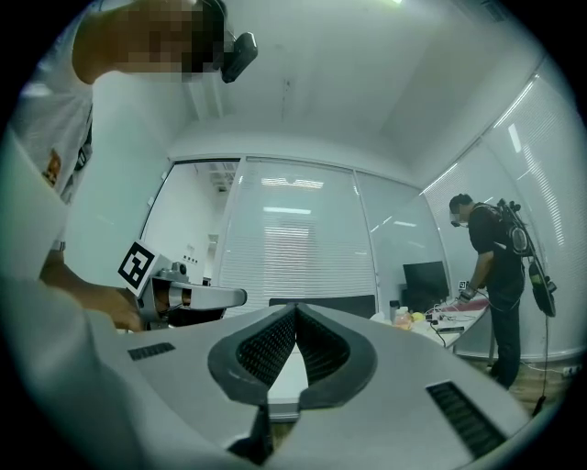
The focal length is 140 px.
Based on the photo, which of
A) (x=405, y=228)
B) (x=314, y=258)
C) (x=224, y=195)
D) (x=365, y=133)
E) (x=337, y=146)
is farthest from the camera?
(x=224, y=195)

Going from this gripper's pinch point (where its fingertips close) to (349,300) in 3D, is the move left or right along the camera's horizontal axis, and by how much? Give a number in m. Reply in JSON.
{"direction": "right", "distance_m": 0.410}

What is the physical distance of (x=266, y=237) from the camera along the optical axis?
3.522 ft

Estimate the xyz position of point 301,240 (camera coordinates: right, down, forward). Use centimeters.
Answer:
(4.4, 4.4, 110.6)

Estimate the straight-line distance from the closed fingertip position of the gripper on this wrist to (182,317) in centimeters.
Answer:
18.4

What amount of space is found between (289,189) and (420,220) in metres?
1.737

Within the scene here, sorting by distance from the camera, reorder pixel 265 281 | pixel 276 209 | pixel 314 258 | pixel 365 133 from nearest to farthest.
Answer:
pixel 265 281
pixel 314 258
pixel 276 209
pixel 365 133

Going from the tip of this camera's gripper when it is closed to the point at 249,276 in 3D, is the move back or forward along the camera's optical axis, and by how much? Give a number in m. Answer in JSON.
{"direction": "forward", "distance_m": 0.833}

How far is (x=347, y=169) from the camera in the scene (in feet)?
5.025

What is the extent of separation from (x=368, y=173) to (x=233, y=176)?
2626mm

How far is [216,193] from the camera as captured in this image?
3045 mm

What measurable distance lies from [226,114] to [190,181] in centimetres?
127.6

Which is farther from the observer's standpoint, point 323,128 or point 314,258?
point 323,128

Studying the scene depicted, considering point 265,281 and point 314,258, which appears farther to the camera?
point 314,258

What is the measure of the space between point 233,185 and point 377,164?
1.896 m

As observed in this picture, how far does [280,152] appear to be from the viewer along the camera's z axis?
1.460m

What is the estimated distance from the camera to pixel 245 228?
3.535ft

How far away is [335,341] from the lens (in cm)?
6.2

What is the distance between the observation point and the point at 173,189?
1601 mm

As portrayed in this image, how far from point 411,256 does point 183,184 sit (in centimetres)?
328.4

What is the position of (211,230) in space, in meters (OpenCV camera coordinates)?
(-1.924, -0.084, 2.877)

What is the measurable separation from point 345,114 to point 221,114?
2.015m

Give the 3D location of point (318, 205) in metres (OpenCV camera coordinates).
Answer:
(0.214, -0.274, 1.266)

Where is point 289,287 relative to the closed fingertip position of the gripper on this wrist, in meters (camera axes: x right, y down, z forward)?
(-0.038, 0.327, 0.843)

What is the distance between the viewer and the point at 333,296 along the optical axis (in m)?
0.966

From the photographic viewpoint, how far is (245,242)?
3.382 ft

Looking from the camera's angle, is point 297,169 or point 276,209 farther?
point 297,169
